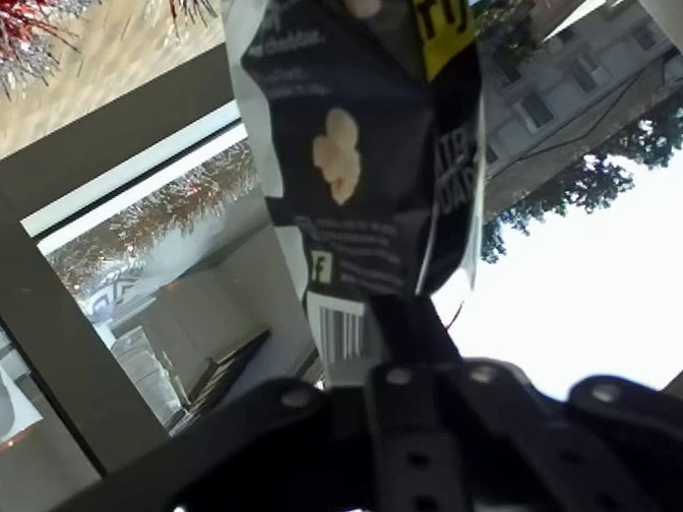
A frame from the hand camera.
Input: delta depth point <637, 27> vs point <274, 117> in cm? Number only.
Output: 362.9
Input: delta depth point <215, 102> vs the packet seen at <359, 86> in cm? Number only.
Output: 44.9
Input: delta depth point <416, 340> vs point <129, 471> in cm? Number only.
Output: 4.5
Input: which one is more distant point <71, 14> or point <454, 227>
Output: point <71, 14>
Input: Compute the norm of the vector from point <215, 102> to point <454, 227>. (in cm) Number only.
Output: 47.1
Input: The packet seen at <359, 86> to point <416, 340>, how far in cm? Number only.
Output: 5.0
